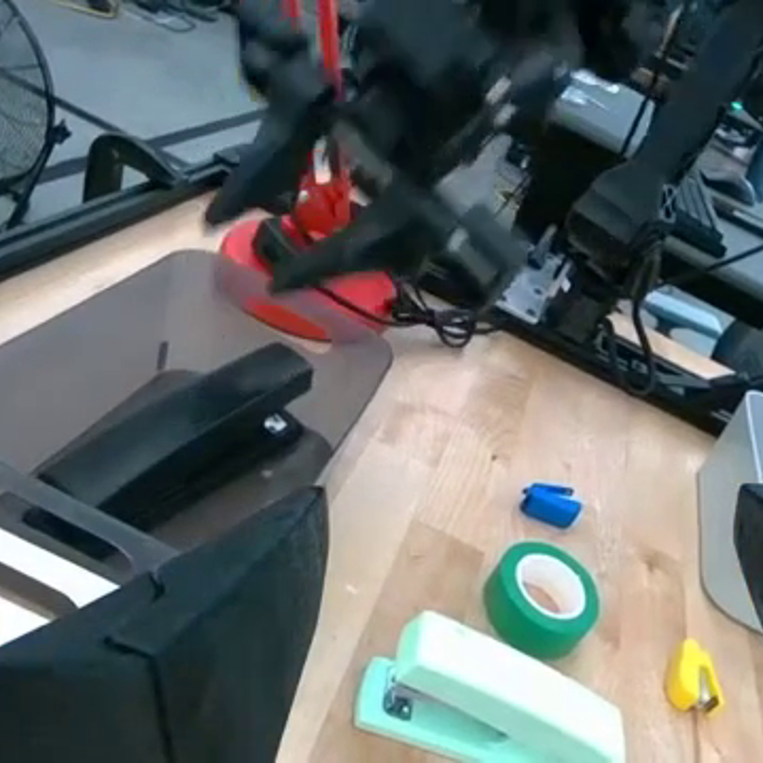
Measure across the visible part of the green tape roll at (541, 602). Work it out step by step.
True span ≈ 5.8 cm
Opposite edges: (495, 571), (588, 630)
Apparent span = √((588 - 495)² + (630 - 571)²) = 110 px
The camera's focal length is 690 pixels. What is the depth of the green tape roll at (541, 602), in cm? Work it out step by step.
Distance = focal length × true span / apparent span = 690 × 5.8 / 110 = 36.4 cm
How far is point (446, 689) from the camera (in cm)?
28.3
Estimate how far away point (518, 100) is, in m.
0.342
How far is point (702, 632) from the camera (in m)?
0.437
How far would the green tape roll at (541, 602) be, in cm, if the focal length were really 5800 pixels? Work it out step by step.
Distance = focal length × true span / apparent span = 5800 × 5.8 / 110 = 305.8 cm
